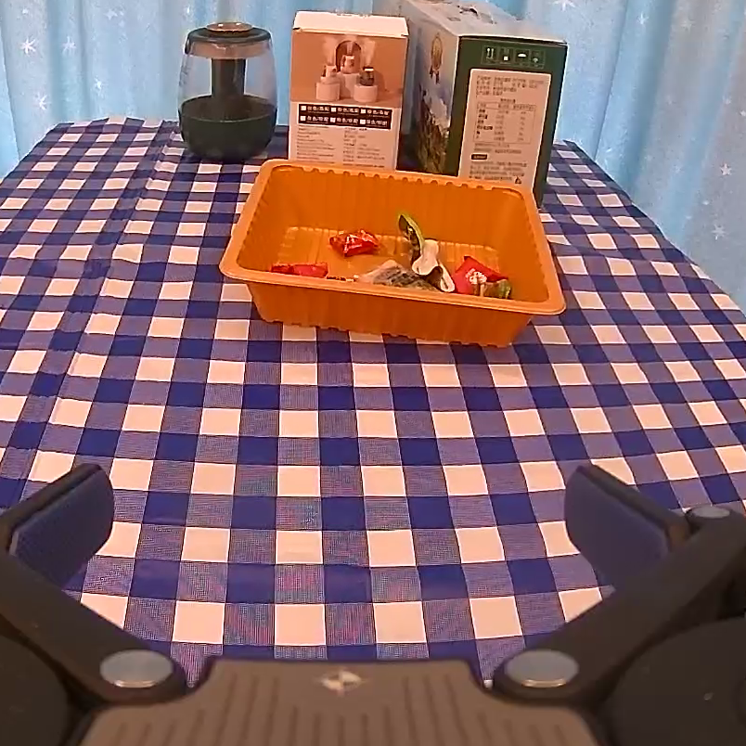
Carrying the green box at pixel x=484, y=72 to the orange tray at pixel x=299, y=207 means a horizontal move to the left in the frame.
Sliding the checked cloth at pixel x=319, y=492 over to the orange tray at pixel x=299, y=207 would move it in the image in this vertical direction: up.
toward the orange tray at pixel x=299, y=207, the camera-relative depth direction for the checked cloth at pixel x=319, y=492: farther
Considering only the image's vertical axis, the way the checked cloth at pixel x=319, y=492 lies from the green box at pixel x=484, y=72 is down.
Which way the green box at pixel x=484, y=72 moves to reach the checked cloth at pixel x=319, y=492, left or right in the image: left.
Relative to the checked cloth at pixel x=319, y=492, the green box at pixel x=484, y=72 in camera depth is farther.
